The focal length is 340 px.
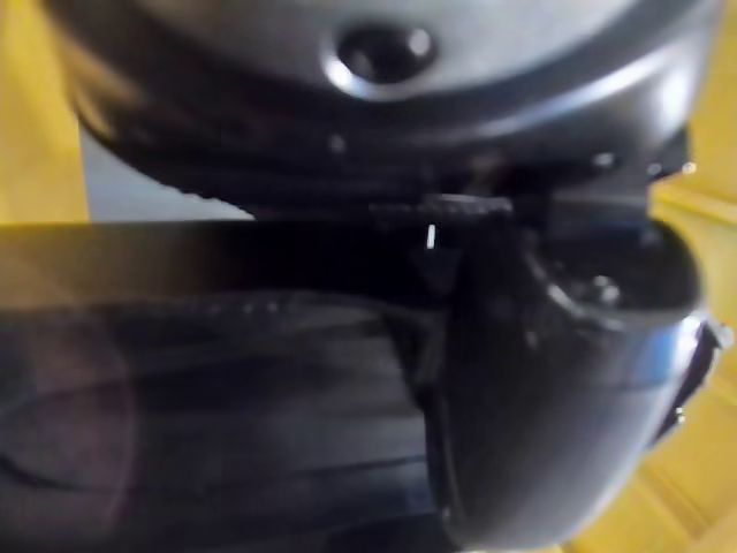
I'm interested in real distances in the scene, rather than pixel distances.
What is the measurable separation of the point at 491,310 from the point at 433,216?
22 mm

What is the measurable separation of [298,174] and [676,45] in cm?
6.0

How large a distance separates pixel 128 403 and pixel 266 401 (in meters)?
0.02

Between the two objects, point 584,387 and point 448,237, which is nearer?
point 584,387

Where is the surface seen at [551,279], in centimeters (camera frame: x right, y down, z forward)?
(2.0, -0.2, 4.1)

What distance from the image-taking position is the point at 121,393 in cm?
6.3

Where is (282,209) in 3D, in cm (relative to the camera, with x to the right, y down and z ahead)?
(-2.0, -1.7, 6.8)

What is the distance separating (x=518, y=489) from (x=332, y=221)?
5.6cm

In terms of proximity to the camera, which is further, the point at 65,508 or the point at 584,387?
the point at 65,508

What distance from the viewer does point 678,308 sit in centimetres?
3.8

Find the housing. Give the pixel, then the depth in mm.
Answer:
(207, 404), 64 mm

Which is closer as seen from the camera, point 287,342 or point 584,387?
point 584,387

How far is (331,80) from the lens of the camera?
0.05 m

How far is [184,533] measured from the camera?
9.2 cm

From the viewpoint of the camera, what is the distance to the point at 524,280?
0.04 m

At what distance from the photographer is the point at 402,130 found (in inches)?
2.13

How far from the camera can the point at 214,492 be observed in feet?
0.26

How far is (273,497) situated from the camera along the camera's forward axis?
0.262 ft
